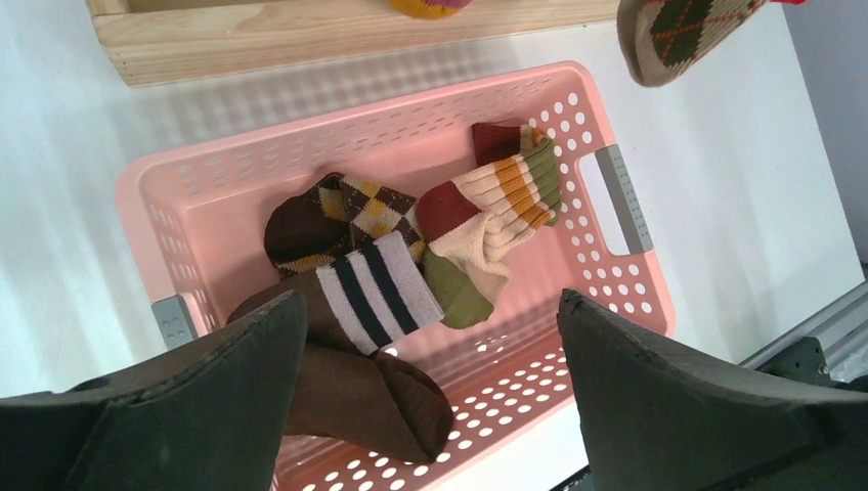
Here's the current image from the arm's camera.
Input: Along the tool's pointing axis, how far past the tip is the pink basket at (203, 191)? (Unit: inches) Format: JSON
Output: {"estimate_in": 4.5}
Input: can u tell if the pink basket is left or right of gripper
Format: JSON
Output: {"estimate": "left"}
